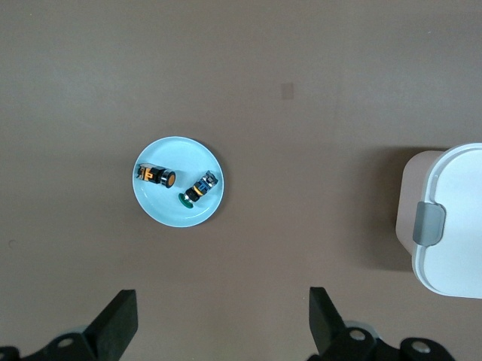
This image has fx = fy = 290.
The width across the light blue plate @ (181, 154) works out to 18.5 cm.
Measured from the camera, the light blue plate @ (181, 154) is 58.7 cm away.
